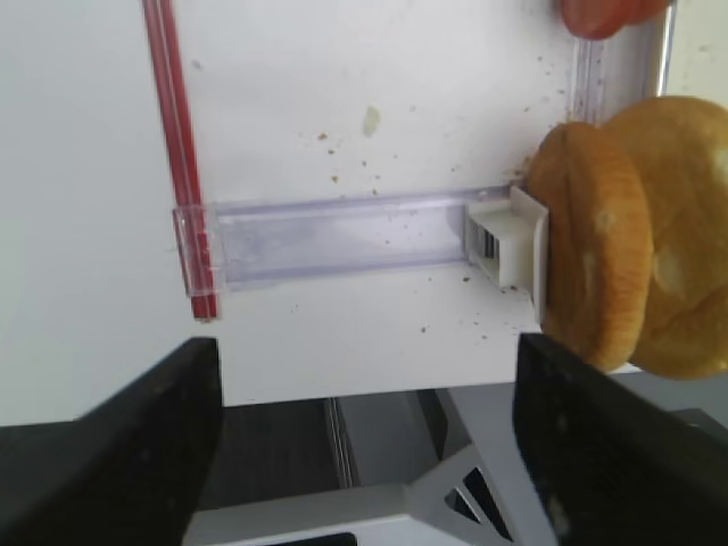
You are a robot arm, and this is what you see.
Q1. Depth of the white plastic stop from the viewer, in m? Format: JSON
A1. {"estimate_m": 0.203}

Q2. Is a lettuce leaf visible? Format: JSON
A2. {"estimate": false}

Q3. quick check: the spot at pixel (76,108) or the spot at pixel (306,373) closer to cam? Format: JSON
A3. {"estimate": "spot at pixel (76,108)"}

